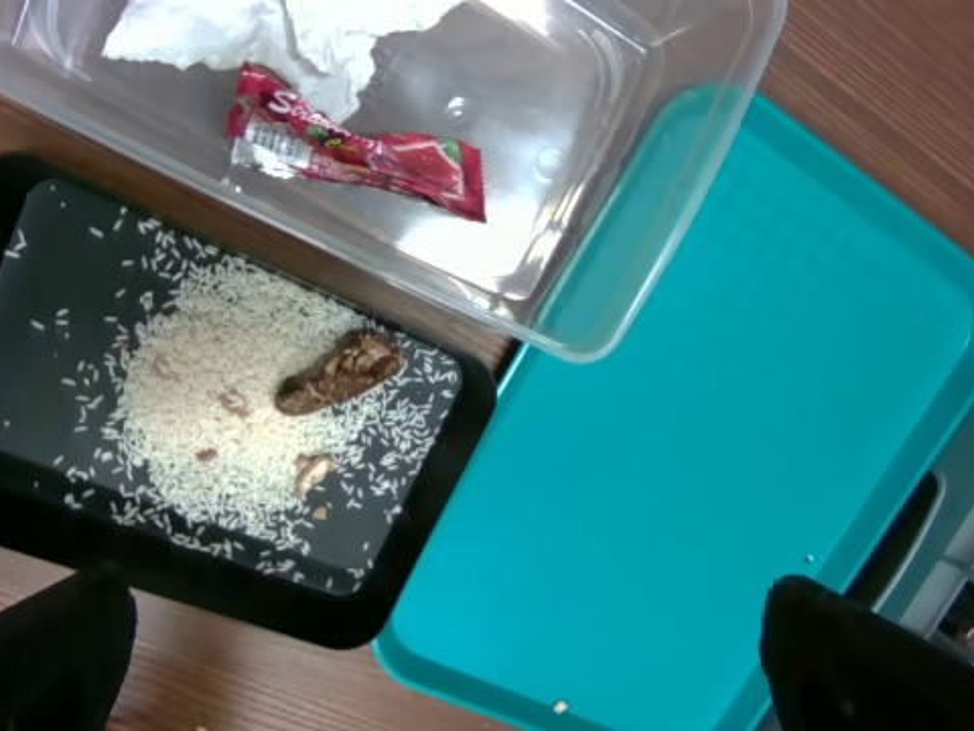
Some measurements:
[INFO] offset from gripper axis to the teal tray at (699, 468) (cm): 16.4 to the right, 17.8 down
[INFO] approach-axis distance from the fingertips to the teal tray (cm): 29.0
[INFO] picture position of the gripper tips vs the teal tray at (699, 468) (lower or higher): lower
